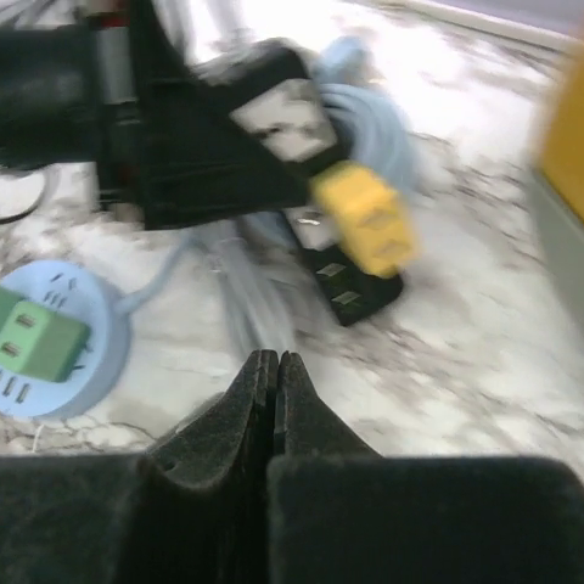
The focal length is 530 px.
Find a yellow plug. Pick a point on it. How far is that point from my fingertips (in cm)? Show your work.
Where the fingertips would meet: at (280, 362), depth ≈ 14.9 cm
Yellow plug: at (361, 203), depth ≈ 23.4 cm
Forward = object depth - fingertip depth = 23.4 - 14.9 = 8.5 cm
Right of the fingertips ≈ 3.3 cm
Down from the fingertips ≈ -5.9 cm
Distance = √(forward² + right² + down²) = √(8.5² + 3.3² + (-5.9)²) = 10.9 cm
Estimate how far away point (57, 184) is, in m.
0.42
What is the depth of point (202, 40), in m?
0.43
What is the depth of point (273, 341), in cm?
34.4
